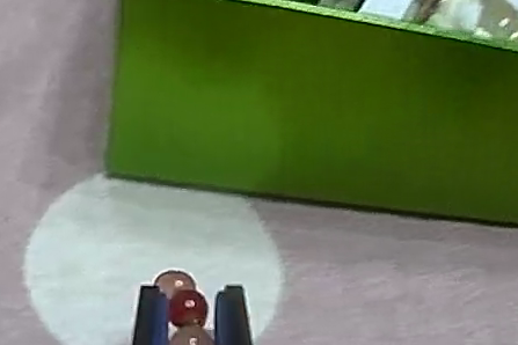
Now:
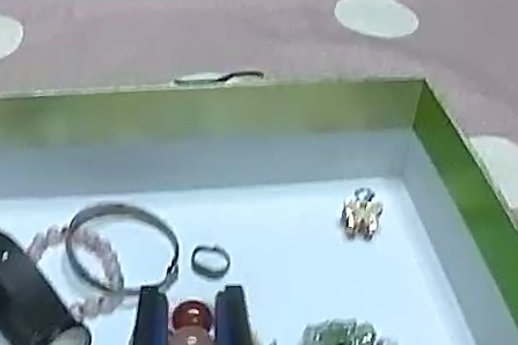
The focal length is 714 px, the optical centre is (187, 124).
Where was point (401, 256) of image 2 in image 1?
out of view
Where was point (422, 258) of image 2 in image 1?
out of view
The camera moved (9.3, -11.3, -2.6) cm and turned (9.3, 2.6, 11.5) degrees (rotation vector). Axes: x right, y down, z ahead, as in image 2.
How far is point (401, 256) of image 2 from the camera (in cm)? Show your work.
Same point in image 1: out of view, so can't triangulate
Depth ≈ 36.7 cm
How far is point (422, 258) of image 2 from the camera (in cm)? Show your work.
Same point in image 1: out of view, so can't triangulate
Depth ≈ 36.6 cm
